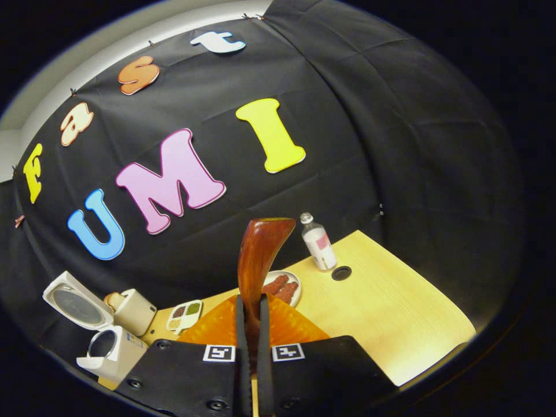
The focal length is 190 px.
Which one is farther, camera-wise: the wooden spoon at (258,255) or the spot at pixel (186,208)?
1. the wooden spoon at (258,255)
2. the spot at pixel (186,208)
2

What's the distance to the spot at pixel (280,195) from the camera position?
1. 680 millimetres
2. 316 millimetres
1

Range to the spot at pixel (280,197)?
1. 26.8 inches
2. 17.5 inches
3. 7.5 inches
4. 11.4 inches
1

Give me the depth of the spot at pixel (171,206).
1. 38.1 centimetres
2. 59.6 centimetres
2

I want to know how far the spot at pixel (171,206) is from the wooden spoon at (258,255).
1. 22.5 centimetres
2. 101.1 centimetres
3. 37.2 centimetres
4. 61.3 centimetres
4

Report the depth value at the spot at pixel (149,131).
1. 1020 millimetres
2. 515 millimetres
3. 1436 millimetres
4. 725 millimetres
2

